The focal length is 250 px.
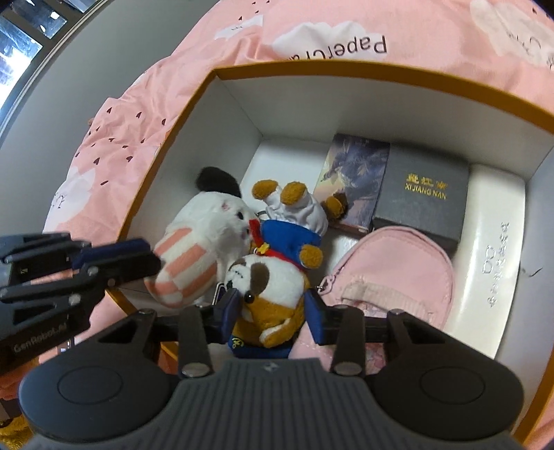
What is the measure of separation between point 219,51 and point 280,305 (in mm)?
444

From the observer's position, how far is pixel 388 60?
0.217 metres

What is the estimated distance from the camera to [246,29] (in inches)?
14.32

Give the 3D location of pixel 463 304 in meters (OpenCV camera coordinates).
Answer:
(0.141, 0.053, 0.148)

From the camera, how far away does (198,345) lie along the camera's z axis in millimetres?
70

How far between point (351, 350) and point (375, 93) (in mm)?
177

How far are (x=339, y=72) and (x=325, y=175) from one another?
0.314 feet

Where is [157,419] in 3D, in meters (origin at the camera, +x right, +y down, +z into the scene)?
(-0.022, 0.036, 0.037)

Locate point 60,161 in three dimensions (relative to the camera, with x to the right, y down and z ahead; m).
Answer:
(-1.083, -0.367, 0.959)

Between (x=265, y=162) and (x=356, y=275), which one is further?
(x=265, y=162)

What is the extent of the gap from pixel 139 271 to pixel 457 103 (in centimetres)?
24.6

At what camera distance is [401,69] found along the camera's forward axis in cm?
12.9

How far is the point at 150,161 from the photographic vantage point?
0.368 meters

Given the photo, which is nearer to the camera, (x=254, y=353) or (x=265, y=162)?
(x=254, y=353)

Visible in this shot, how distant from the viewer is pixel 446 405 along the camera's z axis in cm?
3.7

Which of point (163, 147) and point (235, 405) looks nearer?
point (235, 405)

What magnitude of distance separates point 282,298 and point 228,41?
45.6 centimetres

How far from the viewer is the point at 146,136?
44.6cm

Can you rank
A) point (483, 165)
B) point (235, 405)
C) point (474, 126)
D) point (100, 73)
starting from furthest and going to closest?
point (100, 73), point (483, 165), point (474, 126), point (235, 405)

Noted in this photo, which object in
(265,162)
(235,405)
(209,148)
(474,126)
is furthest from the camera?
(265,162)

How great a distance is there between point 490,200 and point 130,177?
0.448m

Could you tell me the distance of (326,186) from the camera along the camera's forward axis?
0.226 m

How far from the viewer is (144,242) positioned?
17.4 centimetres
